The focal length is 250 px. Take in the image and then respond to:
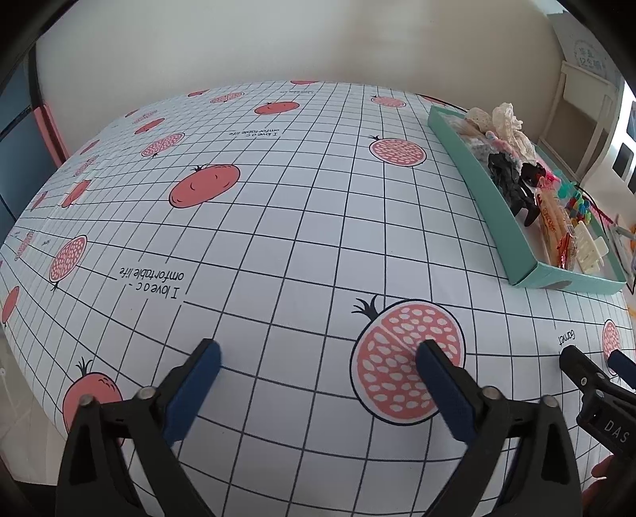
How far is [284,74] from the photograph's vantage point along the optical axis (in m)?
0.47

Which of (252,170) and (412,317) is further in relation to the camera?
(252,170)

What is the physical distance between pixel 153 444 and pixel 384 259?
0.481 feet

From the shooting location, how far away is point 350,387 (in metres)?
0.11

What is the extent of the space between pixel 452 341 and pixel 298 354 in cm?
8.4

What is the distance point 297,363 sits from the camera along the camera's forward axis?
4.46 inches

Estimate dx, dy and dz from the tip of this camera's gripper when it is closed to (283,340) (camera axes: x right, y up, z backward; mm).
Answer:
(-17, 1, 11)

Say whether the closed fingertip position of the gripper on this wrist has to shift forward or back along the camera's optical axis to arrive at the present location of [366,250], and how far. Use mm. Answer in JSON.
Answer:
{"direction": "forward", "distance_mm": 21}

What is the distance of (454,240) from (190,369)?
0.587 feet

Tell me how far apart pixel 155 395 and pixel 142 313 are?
0.285 feet

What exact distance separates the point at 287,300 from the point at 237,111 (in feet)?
1.14

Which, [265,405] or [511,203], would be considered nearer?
[265,405]

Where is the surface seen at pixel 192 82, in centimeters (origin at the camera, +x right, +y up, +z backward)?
(-37.3, 57.2, -49.1)

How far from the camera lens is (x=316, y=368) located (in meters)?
0.11

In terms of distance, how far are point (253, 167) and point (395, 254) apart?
153mm

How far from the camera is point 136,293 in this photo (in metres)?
0.13

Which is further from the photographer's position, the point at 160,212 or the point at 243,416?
the point at 160,212

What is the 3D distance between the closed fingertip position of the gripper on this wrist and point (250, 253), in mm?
67

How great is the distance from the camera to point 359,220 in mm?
167

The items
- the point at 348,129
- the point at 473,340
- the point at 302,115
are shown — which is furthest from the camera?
the point at 302,115

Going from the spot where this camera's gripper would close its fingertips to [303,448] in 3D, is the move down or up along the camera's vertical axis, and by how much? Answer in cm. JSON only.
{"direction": "down", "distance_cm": 4.4}

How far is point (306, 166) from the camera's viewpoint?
0.21 meters

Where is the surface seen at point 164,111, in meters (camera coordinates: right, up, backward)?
(-0.358, 0.381, -0.396)

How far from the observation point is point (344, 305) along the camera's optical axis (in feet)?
0.43

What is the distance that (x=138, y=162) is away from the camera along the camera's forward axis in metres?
0.25

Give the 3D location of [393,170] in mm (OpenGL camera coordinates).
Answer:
(72, 97, -206)

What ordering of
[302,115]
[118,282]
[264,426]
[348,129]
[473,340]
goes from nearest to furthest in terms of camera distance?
[264,426], [473,340], [118,282], [348,129], [302,115]
